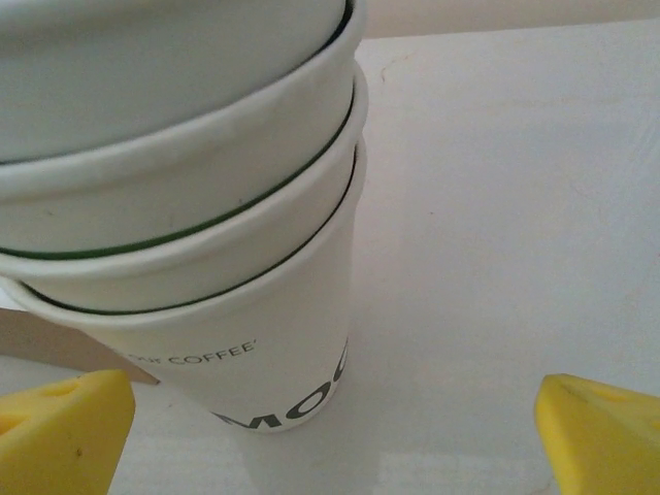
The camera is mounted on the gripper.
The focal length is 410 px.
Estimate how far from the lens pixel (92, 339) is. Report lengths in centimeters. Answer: 15.0
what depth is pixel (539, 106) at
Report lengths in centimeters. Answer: 28.1
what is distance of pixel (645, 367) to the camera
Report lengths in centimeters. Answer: 15.9
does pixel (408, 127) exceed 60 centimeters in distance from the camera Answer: No.
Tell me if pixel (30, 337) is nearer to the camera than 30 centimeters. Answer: Yes.
